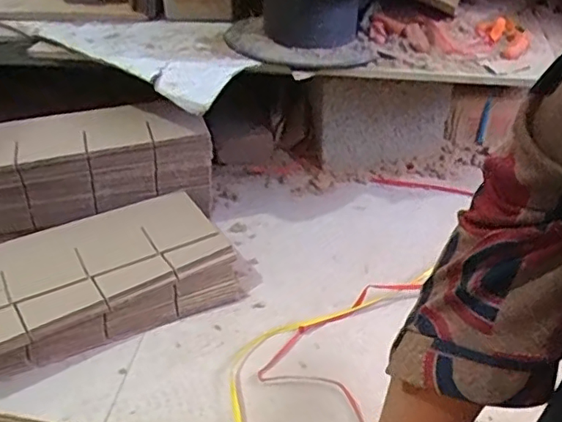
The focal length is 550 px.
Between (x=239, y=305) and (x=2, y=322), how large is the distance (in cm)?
28.3

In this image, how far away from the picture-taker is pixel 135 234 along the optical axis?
2.568 feet

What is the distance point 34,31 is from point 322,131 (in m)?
0.488

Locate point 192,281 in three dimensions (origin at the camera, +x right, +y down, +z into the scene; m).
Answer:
(-0.116, 0.094, 0.732)

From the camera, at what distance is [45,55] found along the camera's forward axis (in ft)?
3.046

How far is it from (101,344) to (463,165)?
0.693m

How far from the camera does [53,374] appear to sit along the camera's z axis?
663 mm

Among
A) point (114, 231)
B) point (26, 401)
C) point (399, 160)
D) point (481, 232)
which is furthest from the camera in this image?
point (399, 160)

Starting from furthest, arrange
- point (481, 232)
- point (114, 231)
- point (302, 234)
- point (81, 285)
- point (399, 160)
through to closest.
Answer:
point (399, 160)
point (302, 234)
point (114, 231)
point (81, 285)
point (481, 232)

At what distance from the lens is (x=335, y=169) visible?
1.018m

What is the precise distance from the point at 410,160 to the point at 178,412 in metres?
0.623

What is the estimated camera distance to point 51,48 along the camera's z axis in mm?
912

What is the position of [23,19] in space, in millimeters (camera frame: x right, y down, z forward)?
(-417, -310, 959)

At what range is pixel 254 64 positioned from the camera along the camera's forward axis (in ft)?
2.642

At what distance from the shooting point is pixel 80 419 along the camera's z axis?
2.002 ft

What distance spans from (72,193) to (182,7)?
1.175 ft

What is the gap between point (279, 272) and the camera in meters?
0.807

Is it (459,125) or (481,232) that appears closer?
(481,232)

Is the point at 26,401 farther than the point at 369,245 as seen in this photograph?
No

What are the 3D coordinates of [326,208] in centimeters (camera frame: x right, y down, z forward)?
(7.8, -0.3, 94.1)

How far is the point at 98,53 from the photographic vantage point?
0.852 m

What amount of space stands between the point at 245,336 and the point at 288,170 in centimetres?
41.7
